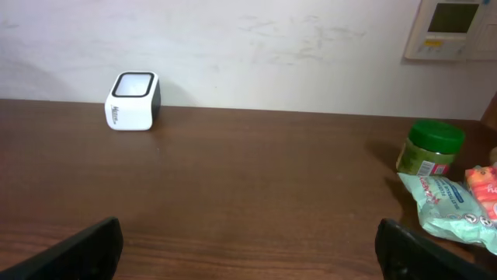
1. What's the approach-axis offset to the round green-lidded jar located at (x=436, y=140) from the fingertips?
24.8 cm in the pointing direction.
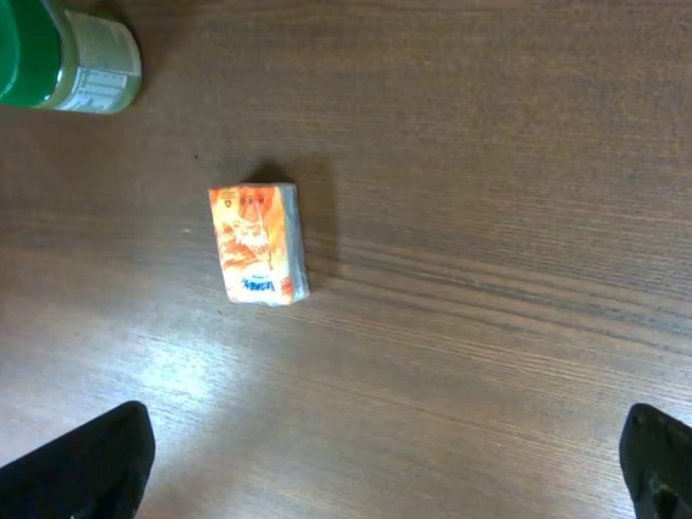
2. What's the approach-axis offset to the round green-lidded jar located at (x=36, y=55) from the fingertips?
20.6 cm in the pointing direction.
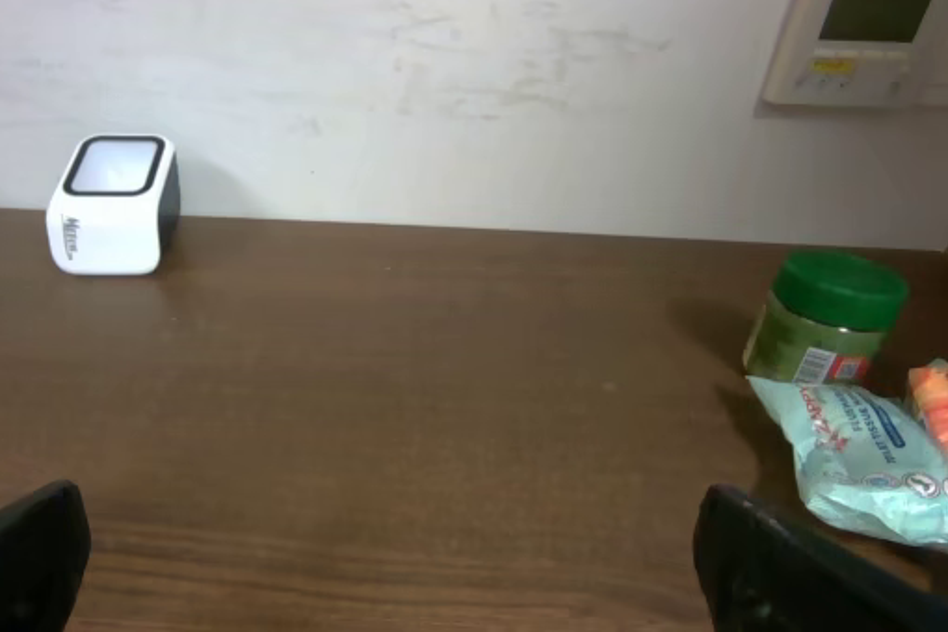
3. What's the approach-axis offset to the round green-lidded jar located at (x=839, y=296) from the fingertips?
24.8 cm in the pointing direction.
